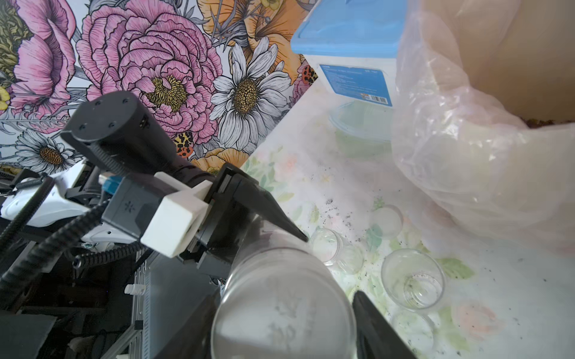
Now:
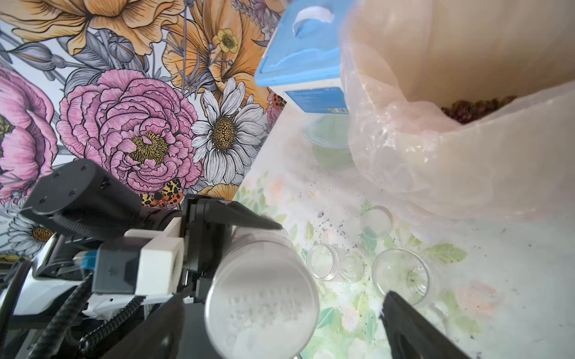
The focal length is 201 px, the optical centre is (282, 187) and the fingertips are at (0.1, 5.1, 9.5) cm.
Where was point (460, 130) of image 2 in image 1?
[547, 130]
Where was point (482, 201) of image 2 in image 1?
[536, 218]
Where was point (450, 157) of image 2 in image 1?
[523, 160]
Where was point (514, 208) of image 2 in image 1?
[560, 235]
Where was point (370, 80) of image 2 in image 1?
[438, 57]
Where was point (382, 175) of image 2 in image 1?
[426, 168]
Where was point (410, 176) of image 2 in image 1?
[460, 175]
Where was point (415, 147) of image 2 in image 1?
[483, 140]
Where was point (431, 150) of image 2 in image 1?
[501, 148]
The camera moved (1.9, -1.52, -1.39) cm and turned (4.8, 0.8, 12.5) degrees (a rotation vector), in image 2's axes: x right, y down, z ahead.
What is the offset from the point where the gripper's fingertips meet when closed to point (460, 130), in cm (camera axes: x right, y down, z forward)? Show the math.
Match in image 1: (547, 130)
Lens distortion: small
Corrected for the turn = (547, 130) rotated by (-4.8, -0.8, -12.5) degrees = (516, 96)
Shift in x = 516 - 460 = 56 px
Pixels from centre = 516 - 282 = 234 px
Depth = (focal length * move right - pixels from centre * move ahead) / shift = (201 * 1.9 - 234 * (-1.39)) / 56 = (381.9 - (-325.26)) / 56 = 707.16 / 56 = 12.6 cm
Right of the camera: about 11.2 cm
Down from the camera: about -3.3 cm
From the fingertips = (right, down, depth) - fingertips = (11.2, -3.3, 12.6) - (0.1, 5.1, 9.5) = (11.1, -8.4, 3.1) cm
Is that point where the fingertips would close? no
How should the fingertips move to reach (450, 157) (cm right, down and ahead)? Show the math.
Match in image 1: (523, 160)
Lens distortion: small
Corrected for the turn = (523, 160) rotated by (-4.8, -0.8, -12.5) degrees = (503, 128)
Shift in x = 503 - 450 = 53 px
Pixels from centre = 503 - 282 = 221 px
Depth = (focal length * move right - pixels from centre * move ahead) / shift = (201 * 1.9 - 221 * (-1.39)) / 53 = (381.9 - (-307.19)) / 53 = 689.09 / 53 = 13.0 cm
Right of the camera = (x - centre x) * depth / focal length = (450 - 282) * 13.0 / 201 = 10.9 cm
Down from the camera = (y - centre y) * depth / focal length = (157 - 187) * 13.0 / 201 = -1.9 cm
From the fingertips = (right, down, depth) - fingertips = (10.9, -1.9, 13.0) - (0.1, 5.1, 9.5) = (10.8, -7.0, 3.5) cm
Is that point where the fingertips would close? no
